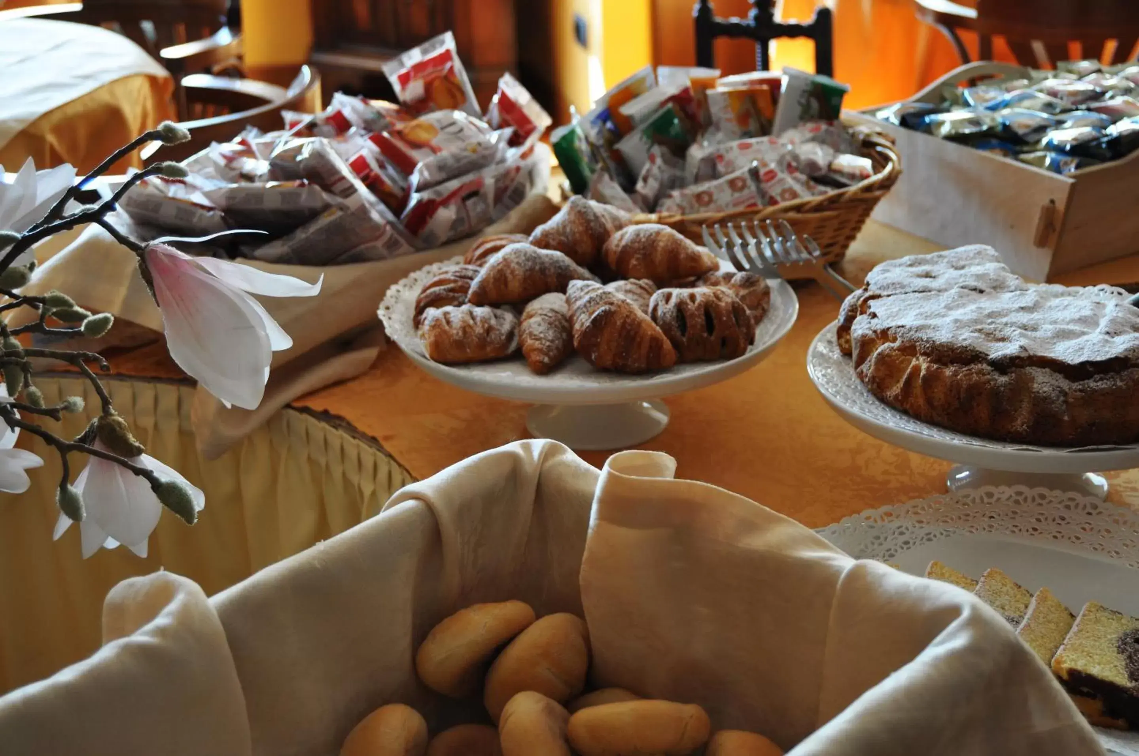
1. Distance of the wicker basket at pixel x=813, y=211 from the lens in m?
1.48
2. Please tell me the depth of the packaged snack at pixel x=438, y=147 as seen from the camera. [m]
1.59
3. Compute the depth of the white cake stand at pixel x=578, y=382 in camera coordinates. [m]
1.22
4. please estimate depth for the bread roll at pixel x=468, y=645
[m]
0.87
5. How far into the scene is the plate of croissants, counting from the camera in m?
1.24
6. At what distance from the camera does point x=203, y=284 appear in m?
0.78
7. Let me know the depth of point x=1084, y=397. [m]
1.09
